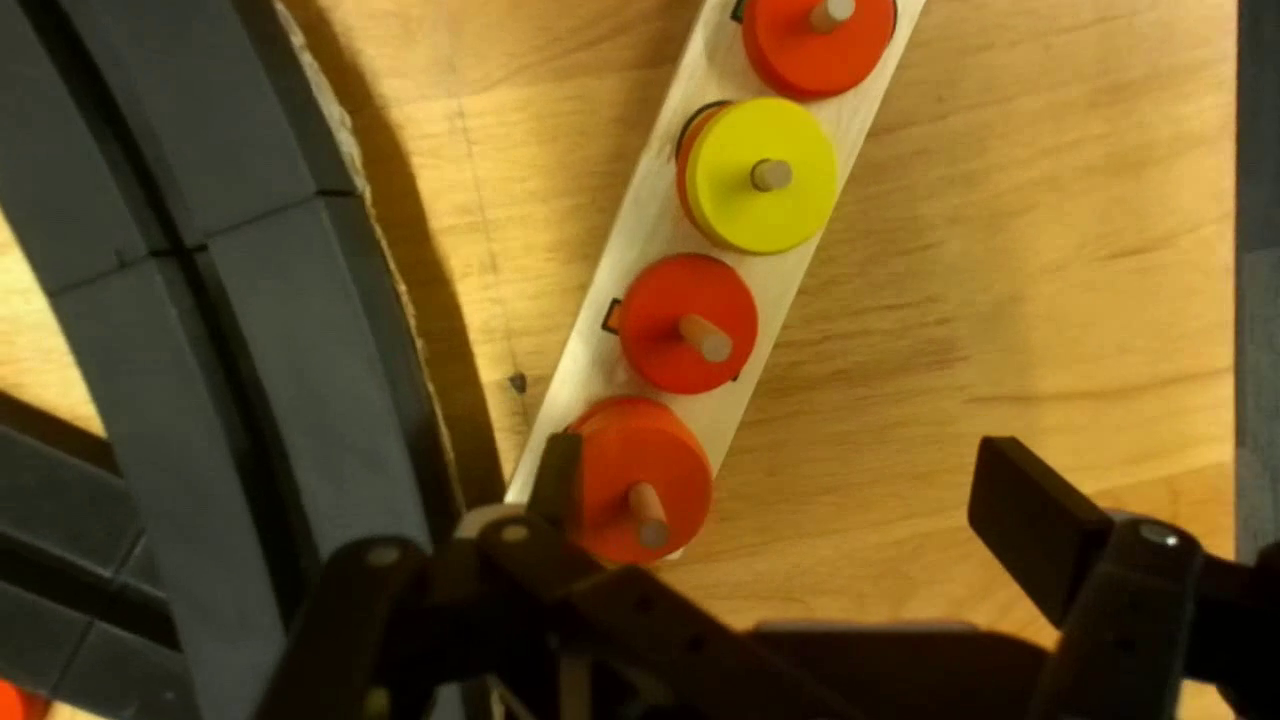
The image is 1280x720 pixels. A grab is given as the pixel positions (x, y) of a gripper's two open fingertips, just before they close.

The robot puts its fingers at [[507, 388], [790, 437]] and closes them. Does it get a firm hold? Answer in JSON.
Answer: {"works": true}

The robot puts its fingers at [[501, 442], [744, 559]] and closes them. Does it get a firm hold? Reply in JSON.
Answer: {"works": true}

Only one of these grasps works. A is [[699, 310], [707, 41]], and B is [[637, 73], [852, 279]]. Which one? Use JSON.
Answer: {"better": "B", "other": "blocked"}

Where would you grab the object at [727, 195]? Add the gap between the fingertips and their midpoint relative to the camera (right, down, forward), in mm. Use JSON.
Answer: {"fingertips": [[730, 61], [767, 293]], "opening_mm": 58, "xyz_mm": [27, -46, 186]}

